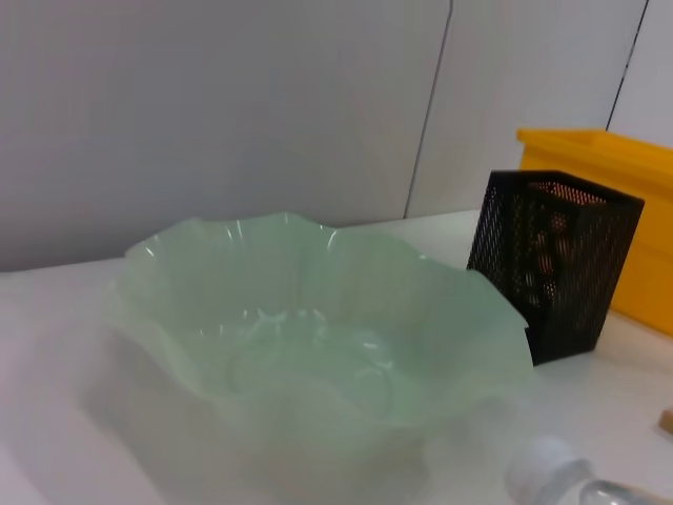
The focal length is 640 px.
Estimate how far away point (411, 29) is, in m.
0.583
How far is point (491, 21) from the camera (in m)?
0.651
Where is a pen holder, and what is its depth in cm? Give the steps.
Position in the image: (552, 264)
Edges: (472, 243), (614, 290)
Span in pixels = sqrt((614 - 472)^2 + (290 - 243)^2) = 150 px
Physical span ≈ 9.8 cm
Distance = focal length * physical span / span in pixels = 640 * 9.8 / 150 = 41.8 cm
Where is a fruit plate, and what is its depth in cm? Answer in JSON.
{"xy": [159, 274], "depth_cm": 35.3}
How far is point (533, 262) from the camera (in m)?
0.408
